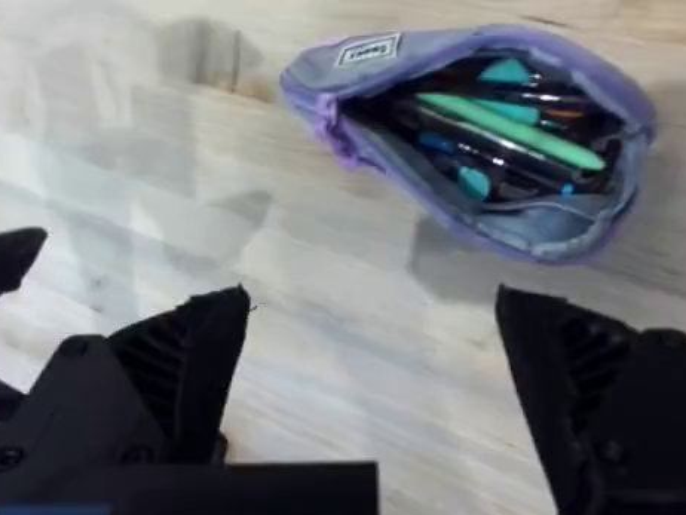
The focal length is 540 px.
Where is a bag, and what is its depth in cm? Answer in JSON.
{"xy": [472, 134], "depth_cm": 31.6}
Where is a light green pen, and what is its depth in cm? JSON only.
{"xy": [511, 132], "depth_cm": 30.7}
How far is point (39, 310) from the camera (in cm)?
54.8
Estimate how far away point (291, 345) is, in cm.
43.9
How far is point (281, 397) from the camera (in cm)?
45.3
